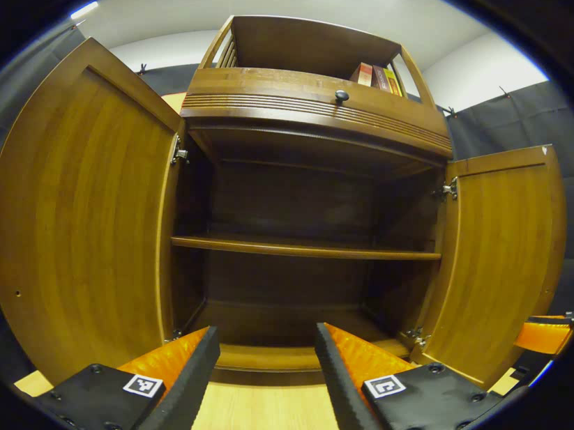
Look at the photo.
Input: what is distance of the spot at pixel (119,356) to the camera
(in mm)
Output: 160
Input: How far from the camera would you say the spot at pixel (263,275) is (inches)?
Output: 26.3
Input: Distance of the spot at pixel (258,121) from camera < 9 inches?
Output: no
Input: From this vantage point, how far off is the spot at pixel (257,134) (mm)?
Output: 376
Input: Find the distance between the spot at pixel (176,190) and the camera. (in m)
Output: 0.341
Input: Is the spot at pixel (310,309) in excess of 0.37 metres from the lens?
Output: yes
